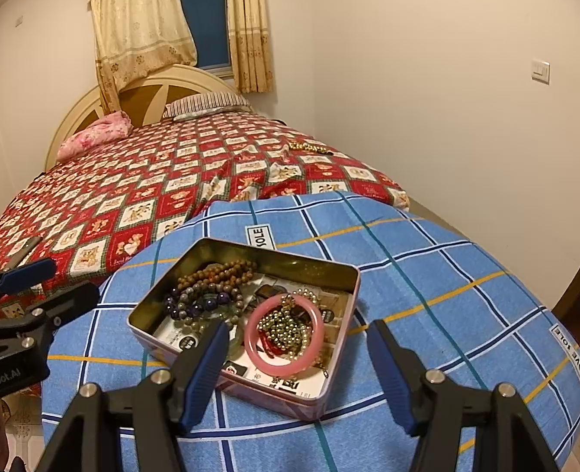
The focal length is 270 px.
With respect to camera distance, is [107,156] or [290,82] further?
[290,82]

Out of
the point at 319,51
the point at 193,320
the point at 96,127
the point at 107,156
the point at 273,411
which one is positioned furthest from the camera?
the point at 319,51

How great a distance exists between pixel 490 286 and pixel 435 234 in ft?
0.394

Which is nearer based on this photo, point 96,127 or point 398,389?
point 398,389

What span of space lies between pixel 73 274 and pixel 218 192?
1.101ft

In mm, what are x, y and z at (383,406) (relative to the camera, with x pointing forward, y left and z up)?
(178, -78, -141)

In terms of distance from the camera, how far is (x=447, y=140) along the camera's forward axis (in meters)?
1.117

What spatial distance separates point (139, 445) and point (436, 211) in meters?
1.568

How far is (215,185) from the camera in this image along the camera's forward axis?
1.778 ft

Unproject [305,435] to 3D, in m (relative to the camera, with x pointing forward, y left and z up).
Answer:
(0.165, -0.012, -0.156)

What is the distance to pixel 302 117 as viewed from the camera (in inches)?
94.37

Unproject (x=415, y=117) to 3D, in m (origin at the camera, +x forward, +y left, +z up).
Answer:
(1.277, -0.702, 0.687)

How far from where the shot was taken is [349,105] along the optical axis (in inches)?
71.63

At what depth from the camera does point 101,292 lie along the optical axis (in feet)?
0.956

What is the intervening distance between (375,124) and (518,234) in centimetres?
115.1

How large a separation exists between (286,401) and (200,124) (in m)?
1.580

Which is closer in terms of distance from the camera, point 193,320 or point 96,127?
point 193,320

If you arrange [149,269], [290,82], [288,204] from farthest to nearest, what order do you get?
[290,82] > [288,204] > [149,269]

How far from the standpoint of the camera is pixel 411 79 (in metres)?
1.193

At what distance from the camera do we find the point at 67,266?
372 millimetres

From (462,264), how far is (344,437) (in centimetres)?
26.4

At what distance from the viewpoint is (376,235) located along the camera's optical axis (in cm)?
36.4

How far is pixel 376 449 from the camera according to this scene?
0.146 meters
